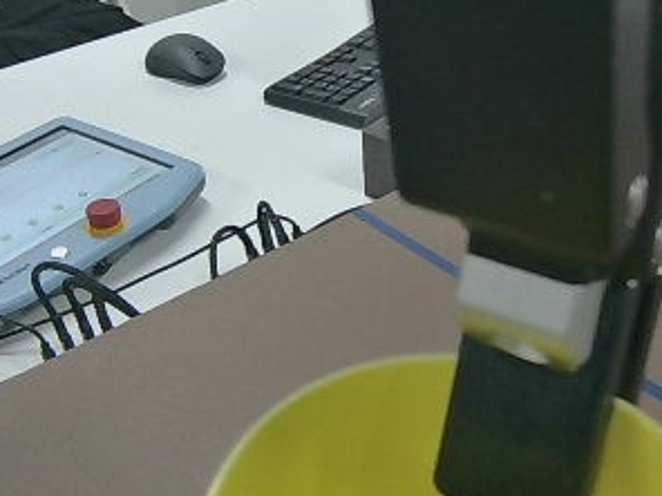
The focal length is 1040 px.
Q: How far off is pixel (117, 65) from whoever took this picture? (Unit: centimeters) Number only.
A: 129.0
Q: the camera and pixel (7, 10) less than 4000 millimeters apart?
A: Yes.
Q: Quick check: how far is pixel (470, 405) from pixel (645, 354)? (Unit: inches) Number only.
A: 3.3
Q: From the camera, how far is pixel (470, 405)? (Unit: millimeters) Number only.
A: 137
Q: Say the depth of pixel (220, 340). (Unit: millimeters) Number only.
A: 659
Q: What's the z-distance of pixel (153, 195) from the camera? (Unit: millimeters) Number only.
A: 952
